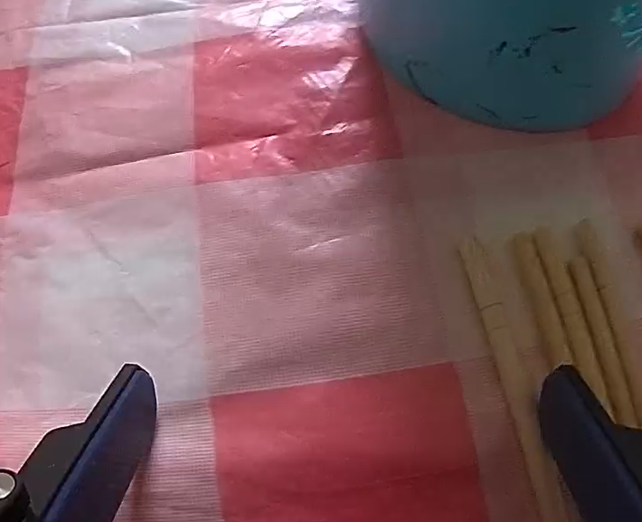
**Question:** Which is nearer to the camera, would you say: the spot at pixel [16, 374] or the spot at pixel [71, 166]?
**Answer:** The spot at pixel [16, 374].

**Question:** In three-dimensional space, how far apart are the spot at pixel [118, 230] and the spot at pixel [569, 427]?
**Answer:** 117 millimeters.

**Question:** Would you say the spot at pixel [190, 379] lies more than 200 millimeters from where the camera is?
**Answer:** No.

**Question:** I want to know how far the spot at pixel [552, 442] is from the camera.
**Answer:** 108 millimeters.

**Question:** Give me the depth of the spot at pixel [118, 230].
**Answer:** 139 millimeters.

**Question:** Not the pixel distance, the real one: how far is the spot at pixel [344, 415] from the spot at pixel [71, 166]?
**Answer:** 101 millimeters.

